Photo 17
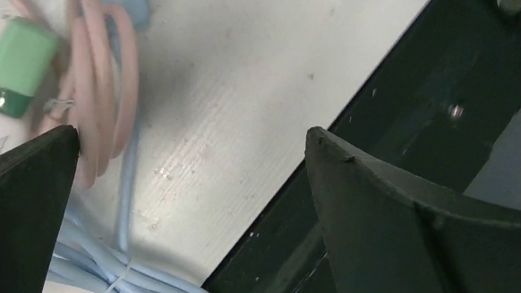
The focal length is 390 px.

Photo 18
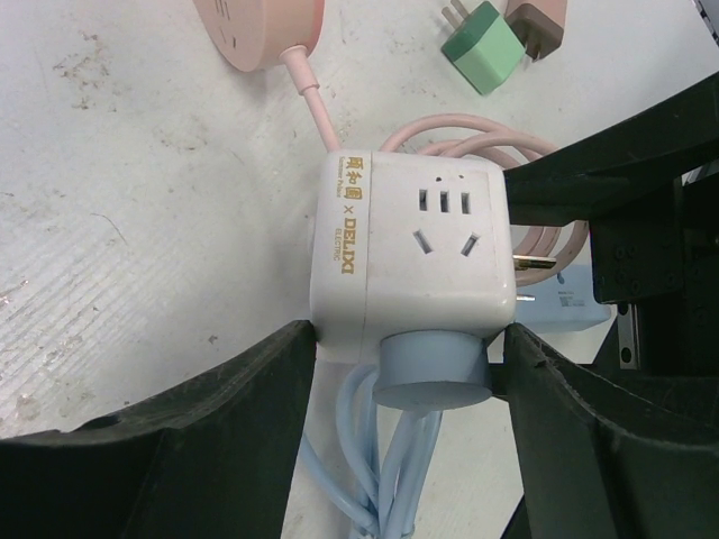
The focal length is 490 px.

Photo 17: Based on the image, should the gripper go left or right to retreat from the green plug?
right
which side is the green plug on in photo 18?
right
